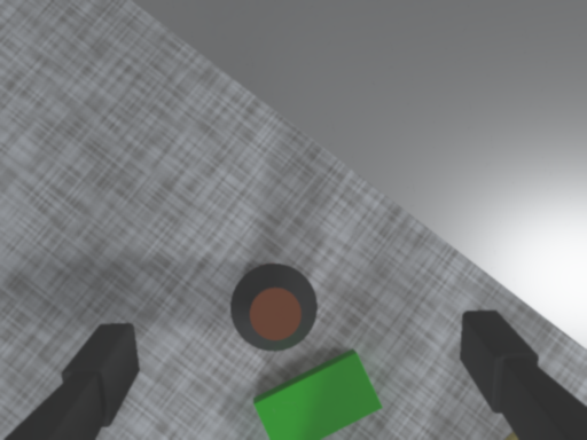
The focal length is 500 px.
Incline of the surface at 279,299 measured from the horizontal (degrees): 0 deg
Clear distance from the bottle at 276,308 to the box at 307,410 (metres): 0.043 m
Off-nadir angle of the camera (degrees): 6 deg
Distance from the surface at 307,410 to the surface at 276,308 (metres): 0.167 m
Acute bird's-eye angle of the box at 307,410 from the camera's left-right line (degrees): 25 deg
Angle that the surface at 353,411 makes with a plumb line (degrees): 90 deg
